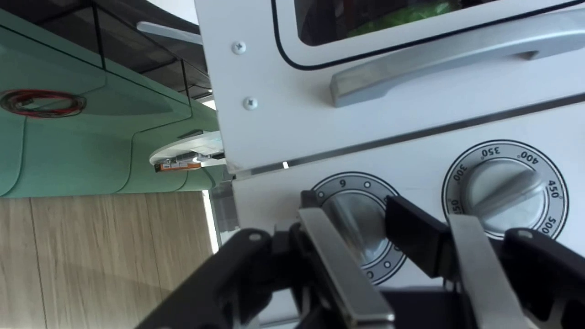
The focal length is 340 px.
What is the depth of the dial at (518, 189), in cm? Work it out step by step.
True size ≈ 6.0 cm
Opposite edges: (443, 189), (566, 189)
Size in the image = 566 - 443 = 123 px
Depth = focal length × true size / size in the image = 340 × 6.0 / 123 = 16.6 cm
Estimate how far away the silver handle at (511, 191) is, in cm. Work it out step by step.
True size ≈ 3.9 cm
Opposite edges: (470, 212), (541, 177)
Size in the image = √((541 - 470)² + (212 - 177)²) = 79 px
Depth = focal length × true size / size in the image = 340 × 3.9 / 79 = 16.8 cm
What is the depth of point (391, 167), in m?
0.180
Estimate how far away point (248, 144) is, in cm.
19.0
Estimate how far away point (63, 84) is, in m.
1.464
